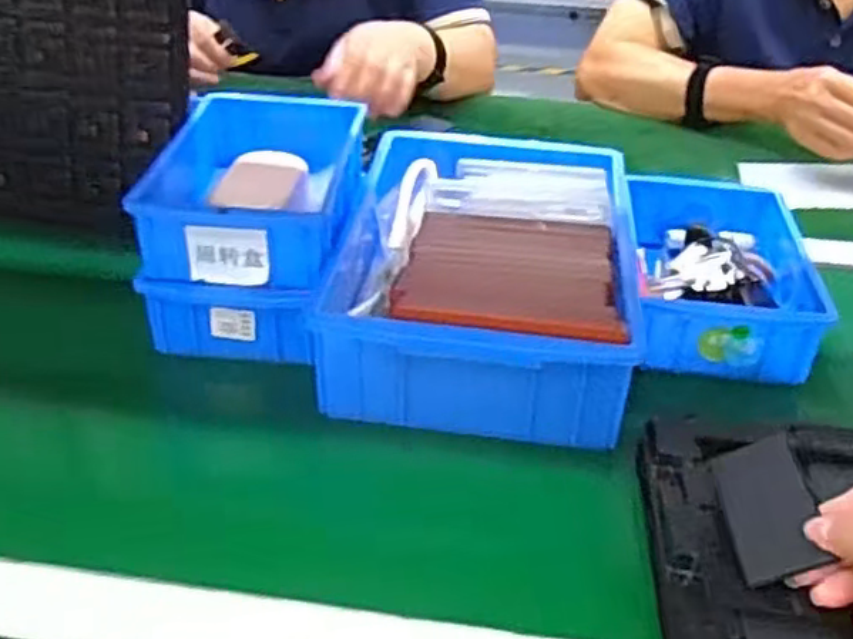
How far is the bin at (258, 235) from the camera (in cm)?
66.6
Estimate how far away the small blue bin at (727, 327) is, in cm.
69.5
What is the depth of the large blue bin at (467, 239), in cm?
67.1
